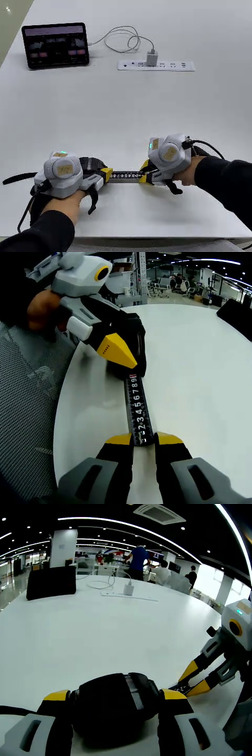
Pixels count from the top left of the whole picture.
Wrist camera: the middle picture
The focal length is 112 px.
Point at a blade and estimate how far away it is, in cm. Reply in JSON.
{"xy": [136, 406], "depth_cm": 13.5}
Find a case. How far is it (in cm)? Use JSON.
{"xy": [135, 341], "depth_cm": 13.9}
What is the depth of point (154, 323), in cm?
29.1
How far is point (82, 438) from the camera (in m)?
0.121
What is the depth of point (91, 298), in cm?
13.1
